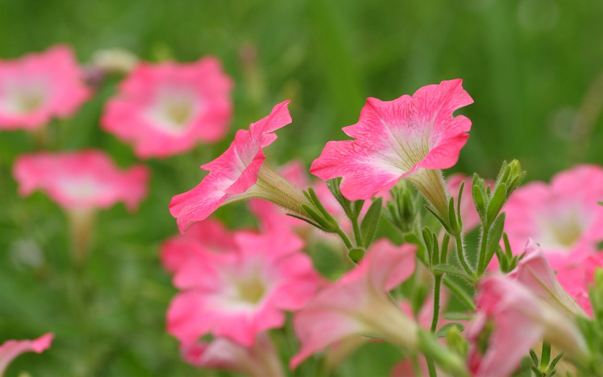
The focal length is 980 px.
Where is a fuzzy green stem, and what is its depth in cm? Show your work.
Position in the image: (462, 256)
Edge pixels: (455, 234), (471, 277)
Size in the image = √((471 − 455)² + (277 − 234)²) = 46 px
Real size ≈ 1.5 cm
Distance = focal length × real size / size in the image = 980 × 1.5 / 46 = 32.0 cm
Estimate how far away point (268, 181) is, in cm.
33.6
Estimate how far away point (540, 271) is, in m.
0.301
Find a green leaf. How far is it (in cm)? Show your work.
Position in the image: (493, 241)
Edge pixels: (480, 275), (503, 212)
Size in the image = √((503 − 480)² + (275 − 212)²) = 67 px
Real size ≈ 2.1 cm
Distance = focal length × real size / size in the image = 980 × 2.1 / 67 = 30.7 cm
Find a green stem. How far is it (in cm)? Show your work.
Position in the image: (436, 302)
Edge pixels: (433, 331), (438, 274)
Size in the image = √((438 − 433)² + (331 − 274)²) = 57 px
Real size ≈ 1.9 cm
Distance = focal length × real size / size in the image = 980 × 1.9 / 57 = 32.7 cm
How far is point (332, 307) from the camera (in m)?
0.285
